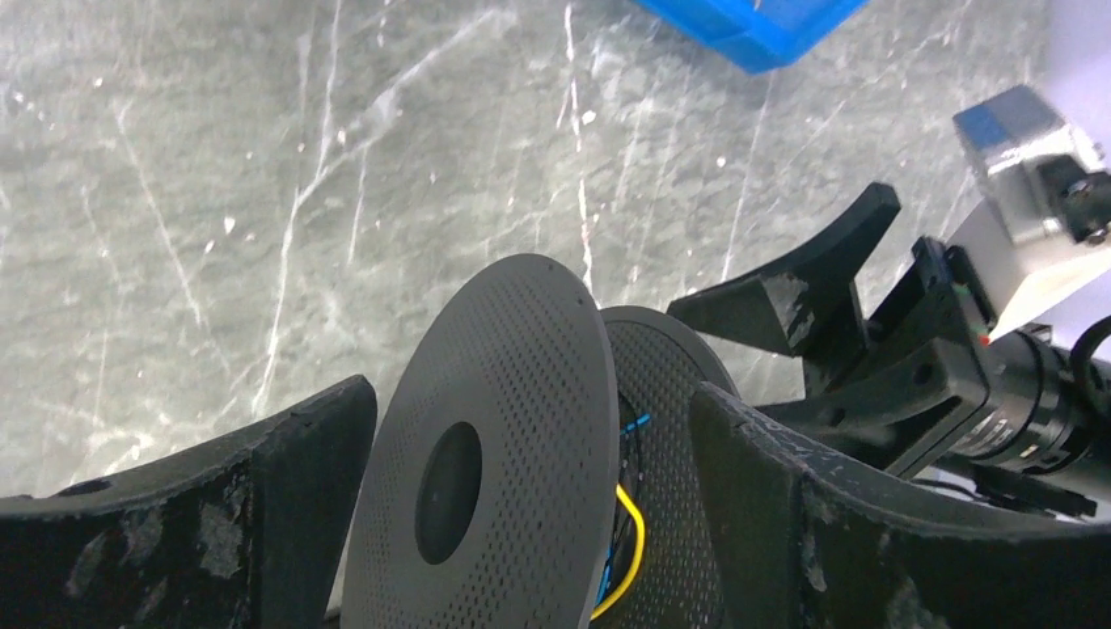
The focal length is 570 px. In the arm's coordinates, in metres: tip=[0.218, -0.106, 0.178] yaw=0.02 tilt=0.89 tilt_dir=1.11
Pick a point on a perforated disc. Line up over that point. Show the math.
Perforated disc: pixel (507, 387)
Spot straight below the gripper: (381, 313)
Gap right in the image ≈ 0.008 m
Gap up in the image ≈ -0.009 m
Image right, in the arm's axes = (cos(yaw), sin(yaw)) = (cos(0.02), sin(0.02)) = (1.000, 0.020)
Image up, in the arm's axes = (-sin(yaw), cos(yaw)) = (-0.020, 1.000)
Move = gap right · image right + gap up · image up = 0.008 · (1.000, 0.020) + (-0.009) · (-0.020, 1.000) = (0.008, -0.009) m
Goal = tip + move = (0.218, -0.106) + (0.008, -0.009) = (0.226, -0.115) m
Distance to move = √(0.008² + (-0.009)²) = 0.012 m
Lined up before moving (within 0.02 m)? 0.012 < 0.02, so yes
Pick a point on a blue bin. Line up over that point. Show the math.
Blue bin: pixel (761, 32)
Spot straight below the gripper: (381, 313)
Gap right in the image ≈ 0.206 m
Gap up in the image ≈ 0.161 m
Image right, in the arm's axes = (cos(yaw), sin(yaw)) = (cos(0.02), sin(0.02)) = (1.000, 0.020)
Image up, in the arm's axes = (-sin(yaw), cos(yaw)) = (-0.020, 1.000)
Move = gap right · image right + gap up · image up = 0.206 · (1.000, 0.020) + 0.161 · (-0.020, 1.000) = (0.203, 0.165) m
Goal = tip + move = (0.218, -0.106) + (0.203, 0.165) = (0.421, 0.059) m
Distance to move = √(0.203² + 0.165²) = 0.262 m
Lined up before moving (within 0.02 m)? 0.262 ≥ 0.02, so no
